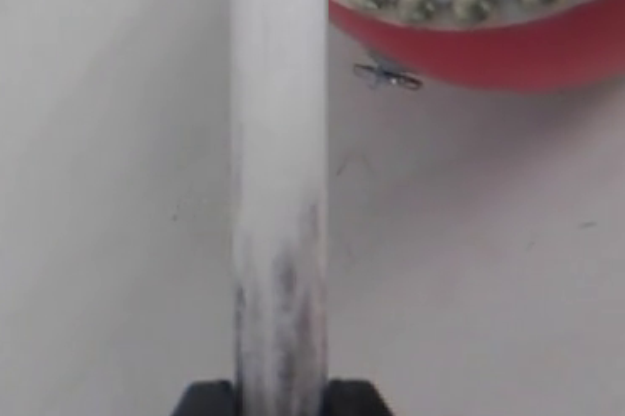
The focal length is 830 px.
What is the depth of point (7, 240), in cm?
36.4
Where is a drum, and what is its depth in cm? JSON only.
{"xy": [561, 32], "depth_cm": 16.5}
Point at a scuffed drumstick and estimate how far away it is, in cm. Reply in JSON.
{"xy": [278, 142], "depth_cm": 10.6}
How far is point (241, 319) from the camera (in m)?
0.108
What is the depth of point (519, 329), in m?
0.254
